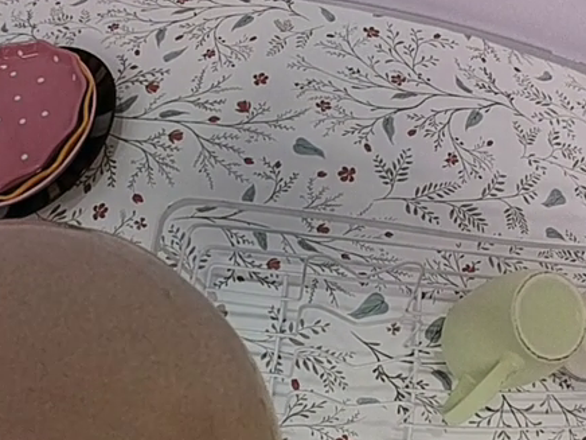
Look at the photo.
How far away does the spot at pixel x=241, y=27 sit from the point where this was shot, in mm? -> The camera is 499 mm from the spot at pixel x=241, y=27.
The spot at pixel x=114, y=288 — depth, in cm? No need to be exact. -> It's about 6 cm away.
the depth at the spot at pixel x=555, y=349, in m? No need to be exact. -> It's about 0.23 m away.
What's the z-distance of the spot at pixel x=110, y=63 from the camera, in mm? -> The spot at pixel x=110, y=63 sits about 481 mm away.
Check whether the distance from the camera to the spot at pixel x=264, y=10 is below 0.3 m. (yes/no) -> no
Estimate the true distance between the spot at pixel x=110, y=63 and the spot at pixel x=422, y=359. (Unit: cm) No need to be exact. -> Looks like 45 cm.
